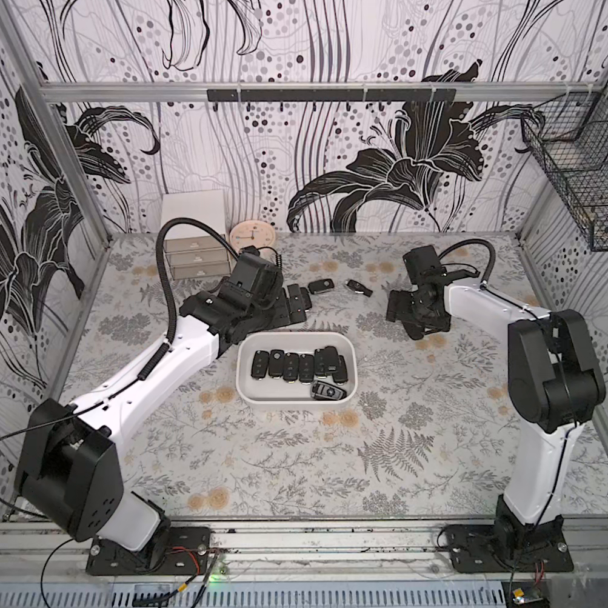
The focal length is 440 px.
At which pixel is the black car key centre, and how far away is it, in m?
(306, 364), 0.960 m
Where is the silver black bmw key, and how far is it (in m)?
(320, 390), 0.927 m
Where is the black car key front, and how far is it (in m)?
(290, 361), 0.968 m
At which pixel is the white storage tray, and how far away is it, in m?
(270, 390), 0.943 m
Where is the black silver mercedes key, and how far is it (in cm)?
(355, 285), 110.7 cm
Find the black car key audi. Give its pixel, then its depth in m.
(327, 358), 0.967 m
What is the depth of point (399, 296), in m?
0.934
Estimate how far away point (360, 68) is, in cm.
92.0
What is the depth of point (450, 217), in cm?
124.2
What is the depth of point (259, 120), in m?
1.013
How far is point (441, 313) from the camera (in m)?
0.746
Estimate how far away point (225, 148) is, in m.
1.071
